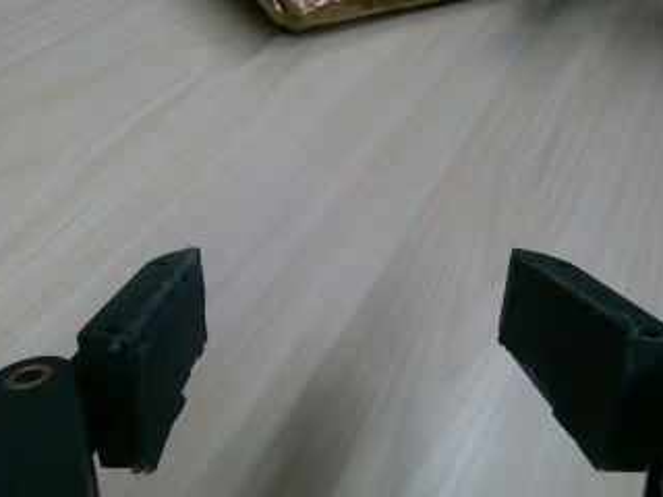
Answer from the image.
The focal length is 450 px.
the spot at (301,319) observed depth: 156 mm.
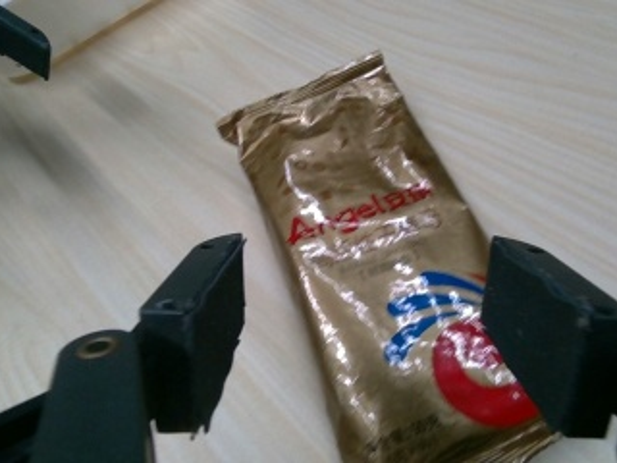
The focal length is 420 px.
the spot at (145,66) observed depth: 305 mm.
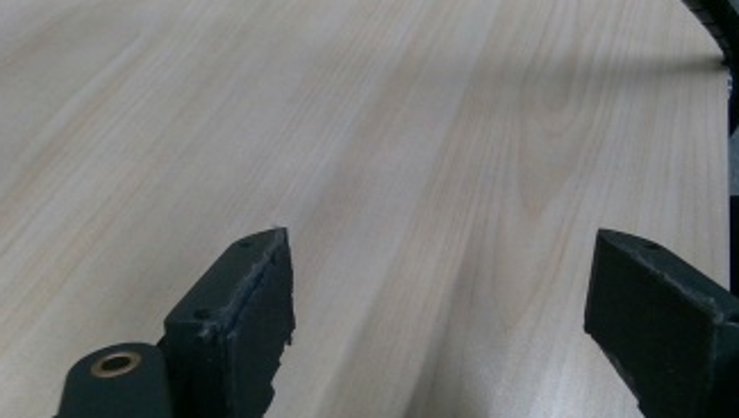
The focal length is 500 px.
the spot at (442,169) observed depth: 173 mm.
